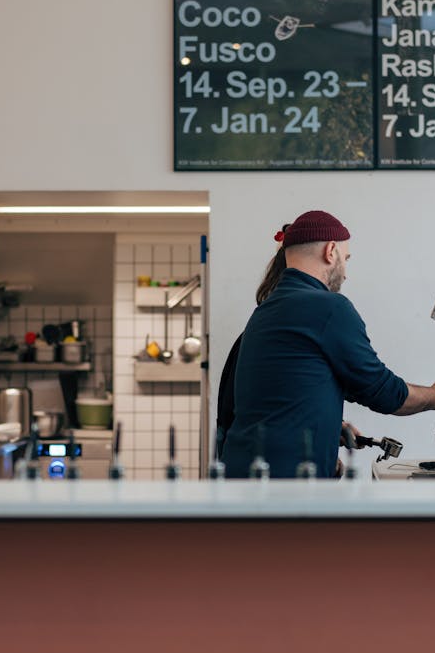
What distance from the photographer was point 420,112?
18.5 feet

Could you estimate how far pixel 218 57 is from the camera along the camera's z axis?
18.5 feet

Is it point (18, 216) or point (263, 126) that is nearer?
point (263, 126)

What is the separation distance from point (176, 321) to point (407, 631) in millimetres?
6105

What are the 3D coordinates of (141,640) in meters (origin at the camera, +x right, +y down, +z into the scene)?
(-0.14, 0.59, 2.40)

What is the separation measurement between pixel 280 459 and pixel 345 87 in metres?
2.75

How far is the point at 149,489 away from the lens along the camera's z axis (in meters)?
2.22

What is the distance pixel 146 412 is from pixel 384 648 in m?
6.02

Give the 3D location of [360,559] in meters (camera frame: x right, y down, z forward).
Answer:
(0.27, 0.44, 2.38)

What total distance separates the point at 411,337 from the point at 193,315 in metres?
3.01

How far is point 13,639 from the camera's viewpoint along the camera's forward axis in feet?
7.91

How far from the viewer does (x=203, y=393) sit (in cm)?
613

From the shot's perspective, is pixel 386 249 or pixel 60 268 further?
pixel 60 268

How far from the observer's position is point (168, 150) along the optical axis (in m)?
5.66

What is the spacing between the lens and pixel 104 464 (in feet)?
26.5

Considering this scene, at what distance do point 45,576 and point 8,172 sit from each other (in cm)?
354

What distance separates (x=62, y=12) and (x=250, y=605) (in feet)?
12.8

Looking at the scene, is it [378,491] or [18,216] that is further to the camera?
[18,216]

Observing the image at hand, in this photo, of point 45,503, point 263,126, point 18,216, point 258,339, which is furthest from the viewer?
point 18,216

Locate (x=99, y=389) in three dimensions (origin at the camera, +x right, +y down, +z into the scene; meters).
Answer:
(-0.84, 0.45, 9.04)

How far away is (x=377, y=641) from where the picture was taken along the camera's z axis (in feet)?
7.83

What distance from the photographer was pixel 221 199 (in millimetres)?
5679

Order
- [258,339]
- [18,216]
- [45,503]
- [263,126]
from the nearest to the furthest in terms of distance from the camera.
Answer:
1. [45,503]
2. [258,339]
3. [263,126]
4. [18,216]
